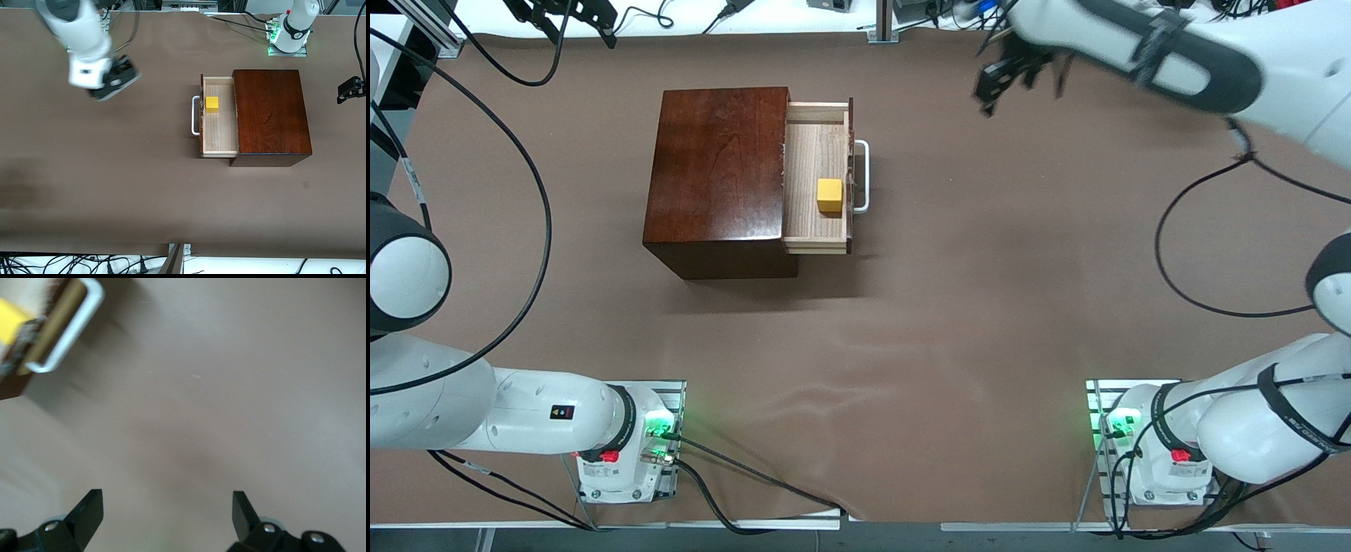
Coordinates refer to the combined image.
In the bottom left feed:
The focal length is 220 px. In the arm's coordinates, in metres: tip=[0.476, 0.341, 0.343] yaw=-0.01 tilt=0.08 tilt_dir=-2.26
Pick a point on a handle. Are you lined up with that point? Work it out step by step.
Handle: pixel (69, 332)
Going straight down, the gripper lands at: (186, 414)
Error right in the picture ≈ -0.173 m
Error up in the picture ≈ 0.155 m
Picture right, in the arm's axes = (cos(yaw), sin(yaw)) = (cos(-0.01), sin(-0.01)) = (1.000, -0.010)
Picture up, in the arm's axes = (-sin(yaw), cos(yaw)) = (0.010, 1.000)
Move = error right × picture right + error up × picture up = -0.173 × (1.000, -0.010) + 0.155 × (0.010, 1.000) = (-0.171, 0.157) m
Goal = tip + move = (0.476, 0.341) + (-0.171, 0.157) = (0.305, 0.498) m
Length of the move = √((-0.171)² + 0.157²) = 0.232 m
Lined up (within 0.02 m)? 0.232 ≥ 0.02, so no
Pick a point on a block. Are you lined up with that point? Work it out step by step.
Block: pixel (14, 314)
Going straight down, the gripper lands at: (186, 414)
Error right in the picture ≈ -0.242 m
Error up in the picture ≈ 0.179 m
Picture right, in the arm's axes = (cos(yaw), sin(yaw)) = (cos(-0.01), sin(-0.01)) = (1.000, -0.010)
Picture up, in the arm's axes = (-sin(yaw), cos(yaw)) = (0.010, 1.000)
Move = error right × picture right + error up × picture up = -0.242 × (1.000, -0.010) + 0.179 × (0.010, 1.000) = (-0.240, 0.181) m
Goal = tip + move = (0.476, 0.341) + (-0.240, 0.181) = (0.236, 0.522) m
Length of the move = √((-0.240)² + 0.181²) = 0.301 m
Lined up (within 0.02 m)? 0.301 ≥ 0.02, so no
